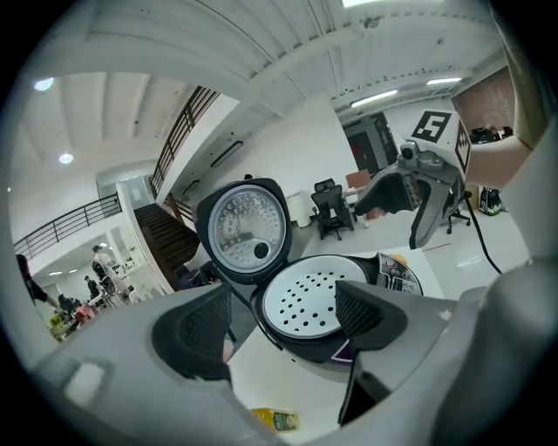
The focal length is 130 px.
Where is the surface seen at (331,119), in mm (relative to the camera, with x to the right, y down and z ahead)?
(1001, -1968, 2119)

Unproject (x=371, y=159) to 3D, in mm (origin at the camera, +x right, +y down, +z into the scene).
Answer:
(3121, -2052, 3745)

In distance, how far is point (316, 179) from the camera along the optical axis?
267.1 cm

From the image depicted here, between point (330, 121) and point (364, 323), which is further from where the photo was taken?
point (330, 121)

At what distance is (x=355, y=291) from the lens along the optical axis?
0.065 metres

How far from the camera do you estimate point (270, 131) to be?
2660mm

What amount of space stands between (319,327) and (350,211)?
8.021ft

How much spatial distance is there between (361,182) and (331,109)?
5.186 ft

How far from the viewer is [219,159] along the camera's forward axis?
2860 mm

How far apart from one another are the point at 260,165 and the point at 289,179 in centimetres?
81.9

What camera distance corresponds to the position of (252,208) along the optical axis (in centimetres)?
34.5

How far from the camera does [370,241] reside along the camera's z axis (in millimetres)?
1752

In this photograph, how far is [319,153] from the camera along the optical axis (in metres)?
2.460

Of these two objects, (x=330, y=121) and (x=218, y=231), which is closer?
(x=218, y=231)

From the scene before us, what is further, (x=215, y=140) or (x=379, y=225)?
(x=215, y=140)

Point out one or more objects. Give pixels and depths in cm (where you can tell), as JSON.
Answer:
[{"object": "cooker", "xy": [318, 304], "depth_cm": 25.8}, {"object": "small yellow bottle", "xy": [278, 419]}]

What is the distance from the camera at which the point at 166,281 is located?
1607 millimetres

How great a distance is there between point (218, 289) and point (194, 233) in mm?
4066
